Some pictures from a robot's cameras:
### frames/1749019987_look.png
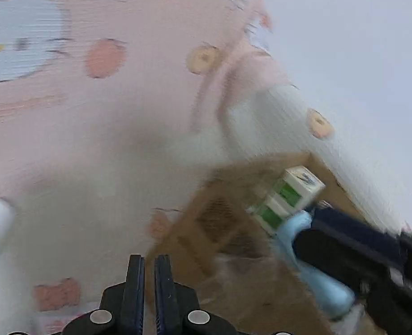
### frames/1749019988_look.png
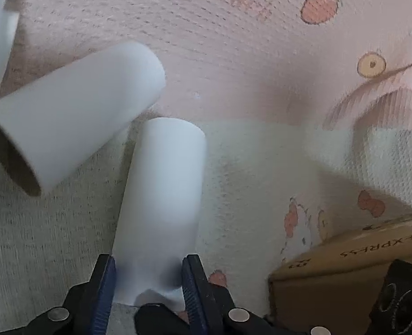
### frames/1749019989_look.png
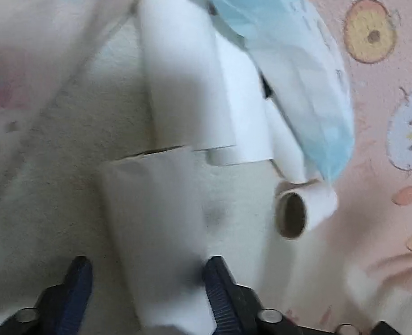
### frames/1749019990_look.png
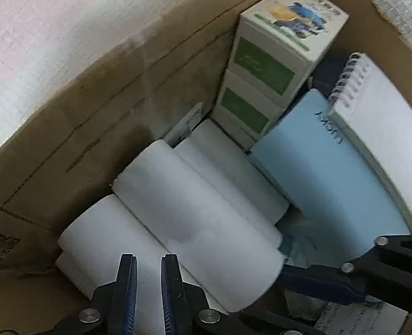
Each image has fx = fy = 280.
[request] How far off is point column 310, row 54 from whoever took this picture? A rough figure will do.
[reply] 142 millimetres
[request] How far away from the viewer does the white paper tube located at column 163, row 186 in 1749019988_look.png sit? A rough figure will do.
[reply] 141 millimetres
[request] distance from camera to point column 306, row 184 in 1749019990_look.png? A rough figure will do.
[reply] 174 millimetres
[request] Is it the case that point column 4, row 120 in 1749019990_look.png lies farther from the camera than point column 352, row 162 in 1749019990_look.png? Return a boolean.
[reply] true
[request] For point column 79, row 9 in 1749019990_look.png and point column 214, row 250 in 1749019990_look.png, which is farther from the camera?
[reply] point column 79, row 9 in 1749019990_look.png
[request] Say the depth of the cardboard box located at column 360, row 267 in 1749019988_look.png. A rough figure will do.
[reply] 200 millimetres
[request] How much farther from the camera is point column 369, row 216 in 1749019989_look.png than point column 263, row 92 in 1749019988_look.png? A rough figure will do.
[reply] 123 millimetres
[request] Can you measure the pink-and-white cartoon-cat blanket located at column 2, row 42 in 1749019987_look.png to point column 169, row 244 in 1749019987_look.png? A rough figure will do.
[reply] 303 millimetres
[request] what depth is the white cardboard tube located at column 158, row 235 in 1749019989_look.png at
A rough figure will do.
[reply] 110 millimetres
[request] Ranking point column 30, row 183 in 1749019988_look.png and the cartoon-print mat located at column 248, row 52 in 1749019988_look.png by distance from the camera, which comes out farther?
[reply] the cartoon-print mat located at column 248, row 52 in 1749019988_look.png
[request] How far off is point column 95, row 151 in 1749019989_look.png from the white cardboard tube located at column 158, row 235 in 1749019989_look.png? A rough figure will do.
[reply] 54 millimetres
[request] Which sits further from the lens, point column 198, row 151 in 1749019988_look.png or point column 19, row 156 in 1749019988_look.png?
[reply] point column 198, row 151 in 1749019988_look.png
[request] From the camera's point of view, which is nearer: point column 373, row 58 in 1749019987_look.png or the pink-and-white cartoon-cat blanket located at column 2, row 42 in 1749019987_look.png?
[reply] the pink-and-white cartoon-cat blanket located at column 2, row 42 in 1749019987_look.png
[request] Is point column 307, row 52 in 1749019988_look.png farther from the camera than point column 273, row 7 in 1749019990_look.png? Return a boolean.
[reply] true
